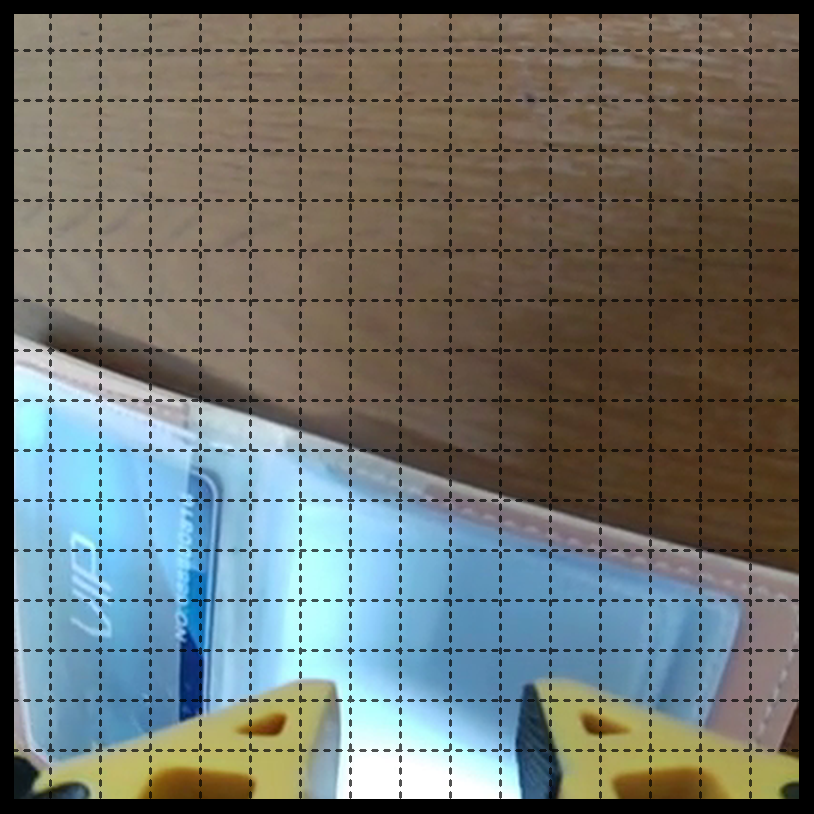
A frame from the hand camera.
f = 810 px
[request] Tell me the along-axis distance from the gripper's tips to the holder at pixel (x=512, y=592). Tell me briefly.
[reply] 1.8 cm from the fingertips.
